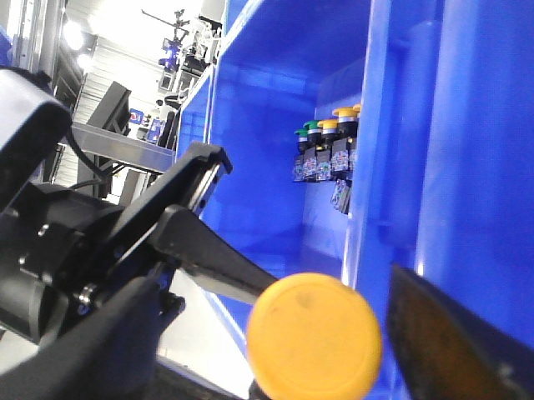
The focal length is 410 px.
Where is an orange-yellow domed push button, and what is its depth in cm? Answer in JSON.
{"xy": [314, 341], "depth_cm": 9.8}
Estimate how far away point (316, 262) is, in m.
0.55
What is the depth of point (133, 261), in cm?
16.8
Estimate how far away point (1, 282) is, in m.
0.15
